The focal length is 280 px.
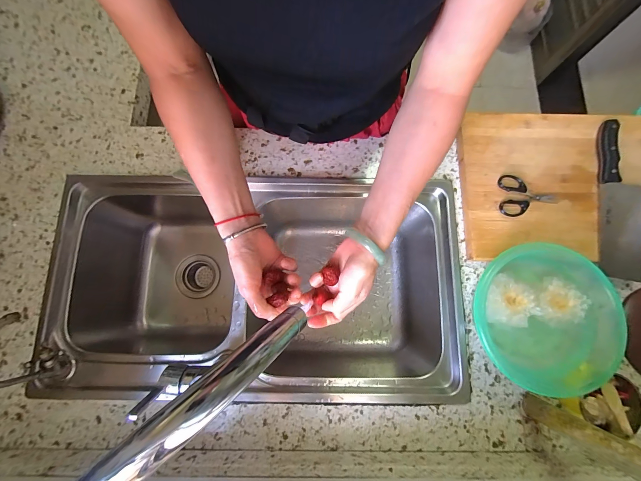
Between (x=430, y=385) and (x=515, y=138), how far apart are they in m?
0.491

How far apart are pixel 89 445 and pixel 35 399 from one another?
118mm

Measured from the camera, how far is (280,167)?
548mm

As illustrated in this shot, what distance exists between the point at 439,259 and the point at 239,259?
0.375 metres

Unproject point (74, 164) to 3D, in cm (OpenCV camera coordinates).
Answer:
(-48.9, -15.1, 55.0)

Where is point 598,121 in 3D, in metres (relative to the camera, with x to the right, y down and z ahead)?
(0.535, -0.229, 0.532)

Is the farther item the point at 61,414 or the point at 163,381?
the point at 61,414

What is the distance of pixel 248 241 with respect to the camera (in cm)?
34.7

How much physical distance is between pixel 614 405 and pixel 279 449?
1.724ft

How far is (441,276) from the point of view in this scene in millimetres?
517

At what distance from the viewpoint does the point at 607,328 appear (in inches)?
16.97

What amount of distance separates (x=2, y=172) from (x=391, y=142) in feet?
2.421

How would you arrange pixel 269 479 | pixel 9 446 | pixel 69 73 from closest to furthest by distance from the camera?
pixel 269 479, pixel 9 446, pixel 69 73

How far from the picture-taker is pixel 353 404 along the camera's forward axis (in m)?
0.467

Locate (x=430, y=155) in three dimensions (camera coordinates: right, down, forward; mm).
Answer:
(132, -102, 332)

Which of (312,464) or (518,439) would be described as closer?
(312,464)

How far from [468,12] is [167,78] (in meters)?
0.301

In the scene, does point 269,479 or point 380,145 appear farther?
point 380,145

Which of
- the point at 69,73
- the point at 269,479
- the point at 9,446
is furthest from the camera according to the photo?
the point at 69,73

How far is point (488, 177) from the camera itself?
518mm

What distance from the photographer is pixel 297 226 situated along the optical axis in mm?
701

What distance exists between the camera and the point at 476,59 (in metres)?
0.273

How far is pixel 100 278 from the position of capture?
1.891 ft
